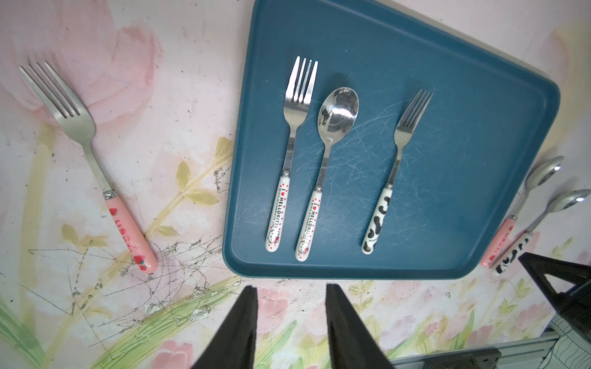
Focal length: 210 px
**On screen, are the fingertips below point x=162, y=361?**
No.

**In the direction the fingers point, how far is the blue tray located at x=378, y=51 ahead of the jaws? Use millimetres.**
It's 163 mm.

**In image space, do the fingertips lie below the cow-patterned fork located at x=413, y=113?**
Yes.

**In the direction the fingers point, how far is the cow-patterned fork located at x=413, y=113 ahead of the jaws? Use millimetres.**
It's 161 mm.

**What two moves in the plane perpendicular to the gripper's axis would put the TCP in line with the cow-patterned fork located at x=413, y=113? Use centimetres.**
The gripper should go 12.7 cm to the right and 4.9 cm up.

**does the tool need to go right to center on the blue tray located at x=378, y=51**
Yes.

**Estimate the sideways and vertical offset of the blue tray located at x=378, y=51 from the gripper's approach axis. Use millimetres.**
To line the gripper up with the blue tray located at x=378, y=51 in its own frame, it should move 81 mm to the right and 102 mm up.

